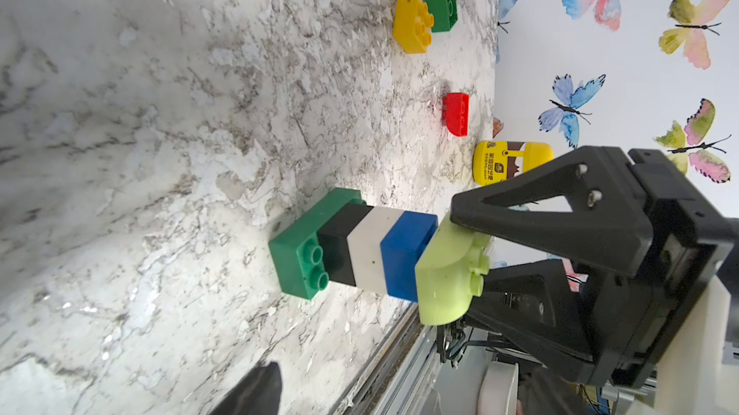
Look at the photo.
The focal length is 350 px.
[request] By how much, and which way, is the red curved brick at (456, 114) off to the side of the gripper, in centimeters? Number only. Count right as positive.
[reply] 6.6
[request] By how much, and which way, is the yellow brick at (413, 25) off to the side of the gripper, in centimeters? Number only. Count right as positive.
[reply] 1.1
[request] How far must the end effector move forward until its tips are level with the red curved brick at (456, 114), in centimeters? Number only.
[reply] 33.1
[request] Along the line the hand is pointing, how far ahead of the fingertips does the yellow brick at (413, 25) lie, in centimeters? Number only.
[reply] 23.9
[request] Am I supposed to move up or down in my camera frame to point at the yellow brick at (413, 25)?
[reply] up
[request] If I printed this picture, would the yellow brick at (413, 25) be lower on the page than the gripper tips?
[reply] no
